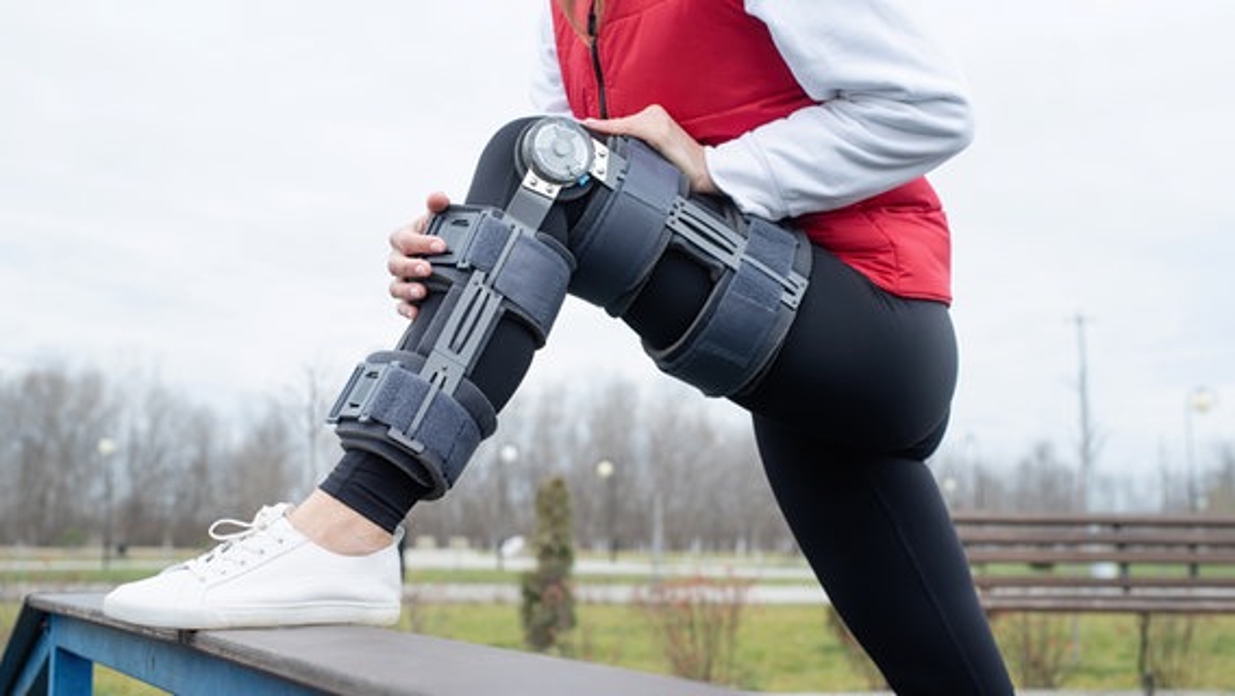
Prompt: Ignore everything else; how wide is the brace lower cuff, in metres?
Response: approx. 0.12 m

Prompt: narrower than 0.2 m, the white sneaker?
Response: yes

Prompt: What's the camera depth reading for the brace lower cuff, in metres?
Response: approx. 1.48 m

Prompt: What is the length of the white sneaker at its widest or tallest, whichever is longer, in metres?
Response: approx. 0.27 m

